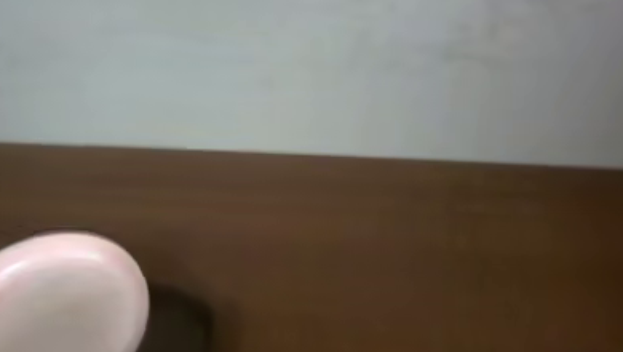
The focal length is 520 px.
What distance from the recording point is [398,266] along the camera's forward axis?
0.499 m

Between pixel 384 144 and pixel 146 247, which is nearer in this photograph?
pixel 146 247

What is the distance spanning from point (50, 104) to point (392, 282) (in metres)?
0.475

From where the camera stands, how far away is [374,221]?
55.2cm

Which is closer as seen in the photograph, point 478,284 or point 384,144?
point 478,284

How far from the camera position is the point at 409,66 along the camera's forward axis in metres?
0.581

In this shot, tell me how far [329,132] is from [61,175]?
1.095ft

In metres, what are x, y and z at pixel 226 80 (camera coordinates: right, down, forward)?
(-0.100, -0.110, 0.602)

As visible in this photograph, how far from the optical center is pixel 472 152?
0.639 metres

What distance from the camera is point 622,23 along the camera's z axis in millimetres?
547

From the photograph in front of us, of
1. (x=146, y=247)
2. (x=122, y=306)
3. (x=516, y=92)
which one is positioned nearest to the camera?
(x=122, y=306)

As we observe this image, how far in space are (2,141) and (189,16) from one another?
33.8 centimetres

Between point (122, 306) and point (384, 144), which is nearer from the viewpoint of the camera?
point (122, 306)

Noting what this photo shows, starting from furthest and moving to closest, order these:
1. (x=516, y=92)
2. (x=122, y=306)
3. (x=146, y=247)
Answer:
(x=516, y=92) > (x=146, y=247) > (x=122, y=306)

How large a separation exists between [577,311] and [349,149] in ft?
0.960

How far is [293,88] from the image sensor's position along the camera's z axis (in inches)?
23.73

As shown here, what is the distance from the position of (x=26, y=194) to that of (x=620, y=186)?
66.9 cm

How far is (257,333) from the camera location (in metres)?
0.426

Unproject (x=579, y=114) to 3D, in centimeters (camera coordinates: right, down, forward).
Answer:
(28.2, -6.5, 60.4)

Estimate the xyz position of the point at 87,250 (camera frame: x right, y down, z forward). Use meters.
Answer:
(-0.210, 0.069, 0.458)

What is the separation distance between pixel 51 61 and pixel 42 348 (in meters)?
0.360

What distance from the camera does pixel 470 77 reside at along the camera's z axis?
58.6 cm

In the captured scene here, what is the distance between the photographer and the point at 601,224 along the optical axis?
1.833 feet
